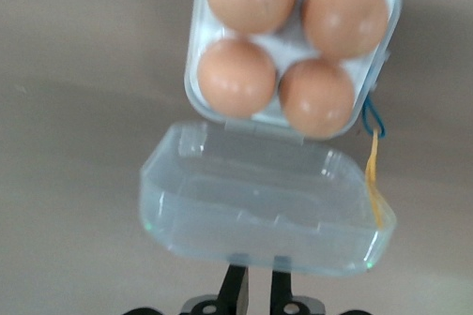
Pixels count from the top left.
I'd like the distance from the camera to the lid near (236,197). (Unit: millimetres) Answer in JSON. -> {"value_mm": 195}
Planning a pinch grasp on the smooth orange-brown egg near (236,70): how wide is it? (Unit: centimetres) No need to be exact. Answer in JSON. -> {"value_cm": 4}
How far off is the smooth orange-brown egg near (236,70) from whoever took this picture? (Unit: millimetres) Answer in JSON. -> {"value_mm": 176}
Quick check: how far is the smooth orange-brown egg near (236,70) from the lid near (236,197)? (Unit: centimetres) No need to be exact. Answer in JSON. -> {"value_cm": 7}
